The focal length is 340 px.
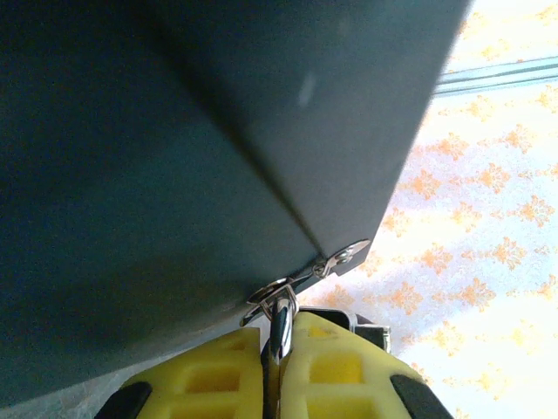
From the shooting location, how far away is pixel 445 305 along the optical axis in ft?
2.011

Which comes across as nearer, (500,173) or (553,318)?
(553,318)

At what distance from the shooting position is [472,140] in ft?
2.176

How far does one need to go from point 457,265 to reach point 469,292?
5.1cm

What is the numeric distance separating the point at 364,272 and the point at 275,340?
612 millimetres

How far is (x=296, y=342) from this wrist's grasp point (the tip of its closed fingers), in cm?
1.8

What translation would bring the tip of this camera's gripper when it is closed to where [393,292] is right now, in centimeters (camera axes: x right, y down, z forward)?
(22.0, 11.9, 54.2)

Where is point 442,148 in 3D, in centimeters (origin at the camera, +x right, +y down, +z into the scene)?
(33.1, -12.1, 67.2)

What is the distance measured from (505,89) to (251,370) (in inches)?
31.59

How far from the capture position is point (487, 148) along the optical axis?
0.654 meters

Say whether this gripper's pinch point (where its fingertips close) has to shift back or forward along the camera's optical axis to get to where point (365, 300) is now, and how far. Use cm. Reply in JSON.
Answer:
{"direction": "forward", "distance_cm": 55.0}

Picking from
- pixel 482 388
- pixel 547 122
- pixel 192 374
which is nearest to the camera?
pixel 192 374

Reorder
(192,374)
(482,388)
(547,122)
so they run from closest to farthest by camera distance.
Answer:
1. (192,374)
2. (482,388)
3. (547,122)

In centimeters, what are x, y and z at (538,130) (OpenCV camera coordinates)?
(49.8, -15.0, 64.1)

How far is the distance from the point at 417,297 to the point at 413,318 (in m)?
0.038

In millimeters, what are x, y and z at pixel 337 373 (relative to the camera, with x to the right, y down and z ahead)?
(13, 34, 71)

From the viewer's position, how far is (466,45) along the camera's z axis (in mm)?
597

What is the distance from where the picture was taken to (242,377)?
0.215 ft

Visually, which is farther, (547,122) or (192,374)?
(547,122)

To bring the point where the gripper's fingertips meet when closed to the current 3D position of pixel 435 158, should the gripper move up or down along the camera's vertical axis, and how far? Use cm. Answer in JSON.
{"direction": "up", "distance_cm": 13.7}

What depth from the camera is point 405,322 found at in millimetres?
620

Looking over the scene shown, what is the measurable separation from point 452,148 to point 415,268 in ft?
0.807

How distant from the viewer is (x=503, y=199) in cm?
63.0

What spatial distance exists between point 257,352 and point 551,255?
0.717m

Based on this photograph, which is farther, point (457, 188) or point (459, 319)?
point (457, 188)

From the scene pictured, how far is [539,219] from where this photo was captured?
0.611 m

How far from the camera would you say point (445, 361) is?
594mm
